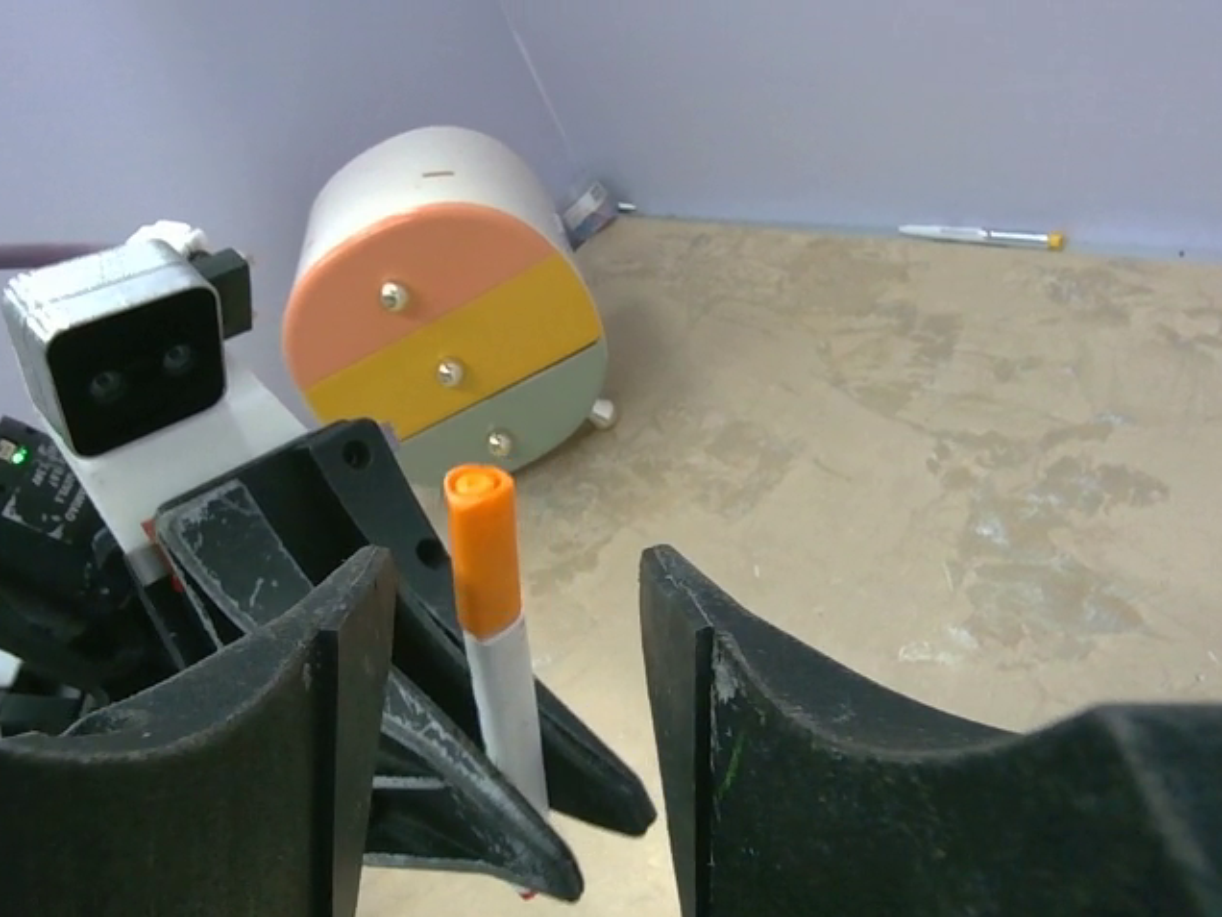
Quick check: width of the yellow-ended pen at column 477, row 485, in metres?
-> 0.012 metres
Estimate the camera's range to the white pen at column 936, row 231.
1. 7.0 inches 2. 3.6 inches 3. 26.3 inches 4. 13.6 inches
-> 3
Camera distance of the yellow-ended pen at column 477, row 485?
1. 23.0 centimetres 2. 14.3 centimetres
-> 2
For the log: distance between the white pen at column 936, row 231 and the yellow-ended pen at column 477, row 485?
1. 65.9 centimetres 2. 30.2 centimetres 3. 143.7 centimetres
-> 1
